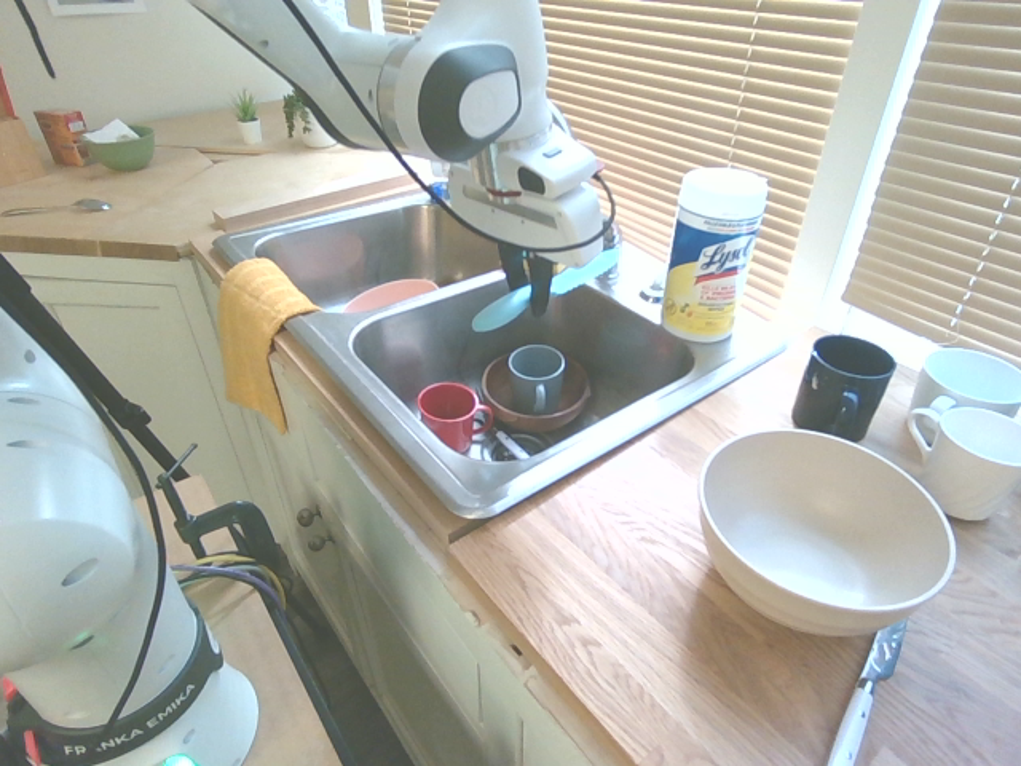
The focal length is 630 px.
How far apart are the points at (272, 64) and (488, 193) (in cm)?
23.6
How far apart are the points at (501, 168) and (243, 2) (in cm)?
23.7
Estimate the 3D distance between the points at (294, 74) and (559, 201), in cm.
24.2
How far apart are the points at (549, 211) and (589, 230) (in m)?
0.044
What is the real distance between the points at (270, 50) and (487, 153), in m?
0.195
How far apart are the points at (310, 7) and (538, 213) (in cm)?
25.4
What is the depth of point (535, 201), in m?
0.610
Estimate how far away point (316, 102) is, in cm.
53.5
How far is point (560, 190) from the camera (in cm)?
56.7
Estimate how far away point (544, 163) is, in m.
0.554
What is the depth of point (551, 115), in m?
0.576
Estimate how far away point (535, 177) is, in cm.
56.4
